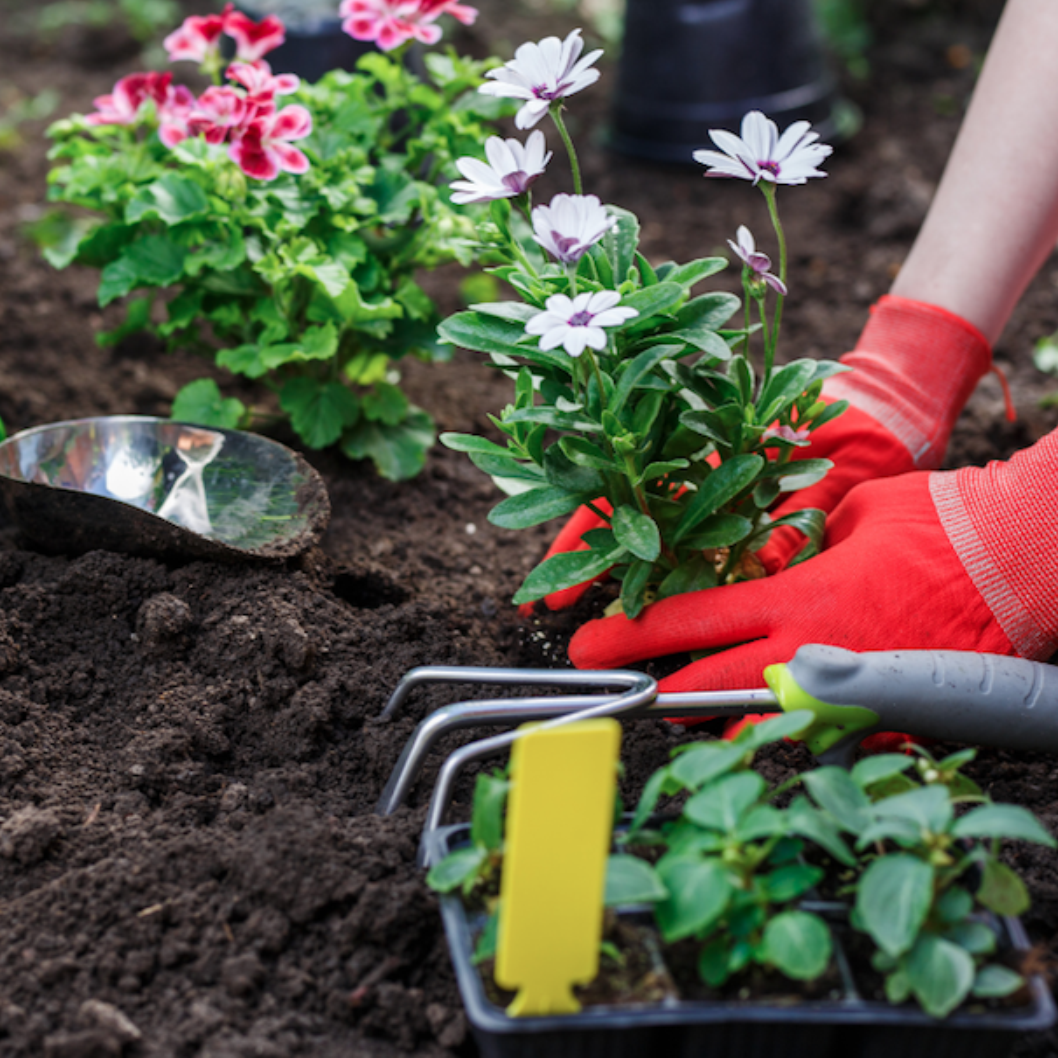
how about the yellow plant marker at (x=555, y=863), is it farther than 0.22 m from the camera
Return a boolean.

True

